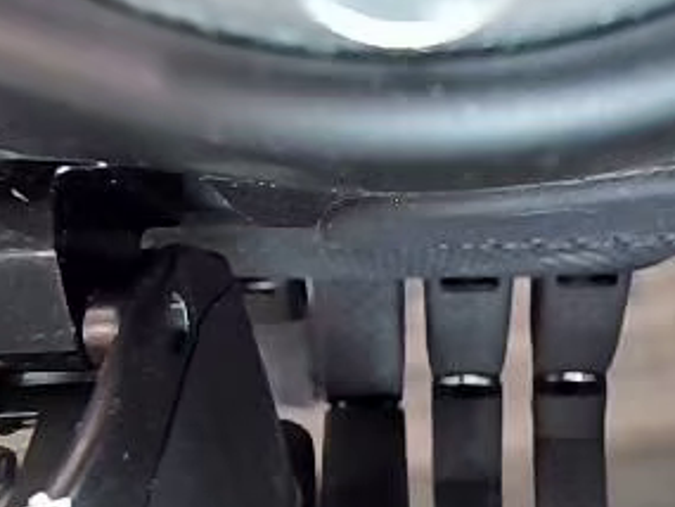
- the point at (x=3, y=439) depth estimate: 5.3 cm
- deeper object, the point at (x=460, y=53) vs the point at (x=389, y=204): the point at (x=389, y=204)
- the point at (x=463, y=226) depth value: 6.8 cm
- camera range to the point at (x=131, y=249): 6.3 cm
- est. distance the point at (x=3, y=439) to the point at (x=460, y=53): 4.2 cm
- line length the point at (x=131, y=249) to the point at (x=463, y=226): 3.0 cm
